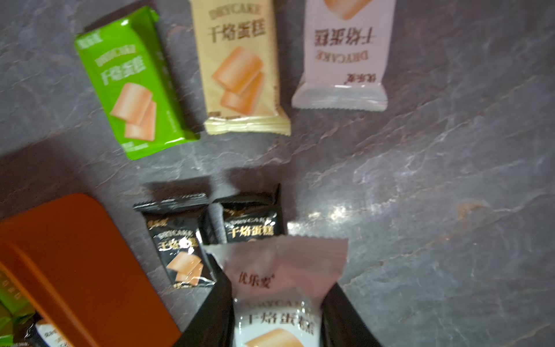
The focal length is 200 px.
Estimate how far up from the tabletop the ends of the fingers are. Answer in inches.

2.3 inches.

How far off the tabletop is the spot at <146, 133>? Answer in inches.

0.6 inches.

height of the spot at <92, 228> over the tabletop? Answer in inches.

0.6 inches.

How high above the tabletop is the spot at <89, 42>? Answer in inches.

0.6 inches.

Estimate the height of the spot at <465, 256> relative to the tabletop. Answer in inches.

0.0 inches.

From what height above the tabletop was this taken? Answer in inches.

5.2 inches.

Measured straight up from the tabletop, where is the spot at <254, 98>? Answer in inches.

0.6 inches.

